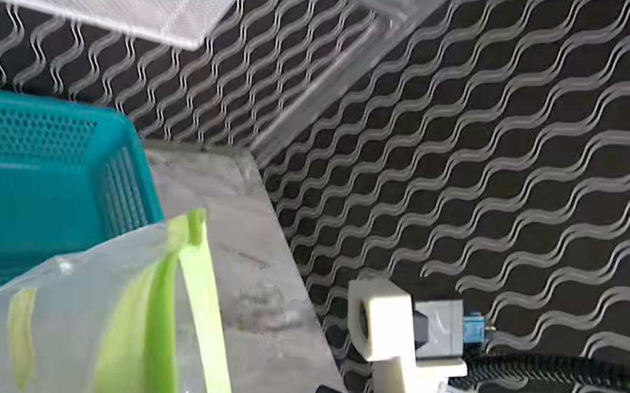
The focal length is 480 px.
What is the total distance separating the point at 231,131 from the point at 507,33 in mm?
503

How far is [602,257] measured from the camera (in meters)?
0.714

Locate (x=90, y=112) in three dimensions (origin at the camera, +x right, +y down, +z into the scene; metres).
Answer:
(-0.314, -0.111, 0.615)

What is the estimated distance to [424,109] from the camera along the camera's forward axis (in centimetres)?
88.7

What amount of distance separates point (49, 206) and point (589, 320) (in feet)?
2.415

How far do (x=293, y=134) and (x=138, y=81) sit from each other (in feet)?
1.298

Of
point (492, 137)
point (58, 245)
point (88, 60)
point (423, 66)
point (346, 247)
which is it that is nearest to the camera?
point (58, 245)

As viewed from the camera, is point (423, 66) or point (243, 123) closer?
point (423, 66)

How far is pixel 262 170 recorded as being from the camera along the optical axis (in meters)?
1.105

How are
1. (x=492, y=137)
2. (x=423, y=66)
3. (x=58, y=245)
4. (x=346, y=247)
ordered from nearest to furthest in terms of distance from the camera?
(x=58, y=245)
(x=492, y=137)
(x=423, y=66)
(x=346, y=247)

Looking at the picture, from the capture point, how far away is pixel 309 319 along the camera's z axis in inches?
35.68

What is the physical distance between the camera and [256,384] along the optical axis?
739mm

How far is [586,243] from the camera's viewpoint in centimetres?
72.5

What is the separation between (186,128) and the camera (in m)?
0.897

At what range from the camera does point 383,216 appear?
918 mm

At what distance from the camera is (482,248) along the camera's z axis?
806 mm

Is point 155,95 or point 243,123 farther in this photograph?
point 243,123

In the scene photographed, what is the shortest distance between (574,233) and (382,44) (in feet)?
1.393

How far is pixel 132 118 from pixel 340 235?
1.474 feet

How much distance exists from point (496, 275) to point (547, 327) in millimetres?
90

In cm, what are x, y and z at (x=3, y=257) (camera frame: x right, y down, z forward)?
(-38.8, 7.2, 52.8)

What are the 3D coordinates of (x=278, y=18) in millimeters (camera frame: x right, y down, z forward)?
(-66, -268, 769)

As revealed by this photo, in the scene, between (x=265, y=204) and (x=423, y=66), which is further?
(x=265, y=204)
